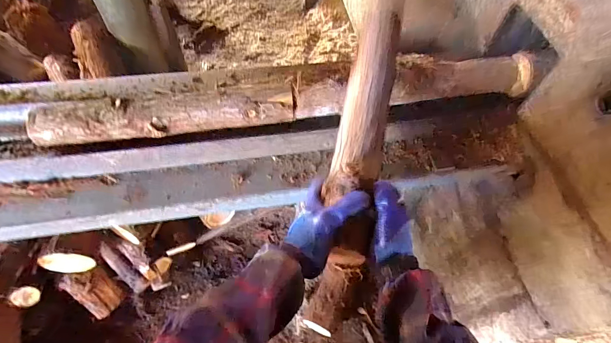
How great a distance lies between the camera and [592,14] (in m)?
0.523

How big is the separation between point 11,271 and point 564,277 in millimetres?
1404

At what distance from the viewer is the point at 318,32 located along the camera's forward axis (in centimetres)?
234.7

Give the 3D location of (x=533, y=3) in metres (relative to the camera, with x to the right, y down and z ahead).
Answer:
(0.419, -0.308, 0.627)

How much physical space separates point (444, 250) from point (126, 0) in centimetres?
126.5

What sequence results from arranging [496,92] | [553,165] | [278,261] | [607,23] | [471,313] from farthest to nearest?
[471,313], [496,92], [553,165], [607,23], [278,261]

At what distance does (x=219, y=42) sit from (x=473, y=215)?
1.937 meters

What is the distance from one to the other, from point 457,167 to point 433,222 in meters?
0.469

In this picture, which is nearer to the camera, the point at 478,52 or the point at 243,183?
the point at 243,183

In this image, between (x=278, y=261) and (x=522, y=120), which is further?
(x=522, y=120)

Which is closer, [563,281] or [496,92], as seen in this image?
[563,281]

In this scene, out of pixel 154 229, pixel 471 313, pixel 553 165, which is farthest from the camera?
pixel 154 229

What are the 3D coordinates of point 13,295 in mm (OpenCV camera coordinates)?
(-911, 386, 1065)

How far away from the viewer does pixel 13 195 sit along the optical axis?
574 millimetres

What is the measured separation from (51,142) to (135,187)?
153 mm

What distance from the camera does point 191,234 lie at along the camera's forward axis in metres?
1.274

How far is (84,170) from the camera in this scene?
60.7cm

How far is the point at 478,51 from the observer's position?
0.788 m

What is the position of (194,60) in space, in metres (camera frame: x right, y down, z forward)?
(-0.686, -0.689, 2.119)

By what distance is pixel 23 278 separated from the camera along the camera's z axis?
1080 mm

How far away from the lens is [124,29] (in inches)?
45.08

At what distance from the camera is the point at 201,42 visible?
2.209 m

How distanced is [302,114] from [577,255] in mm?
544
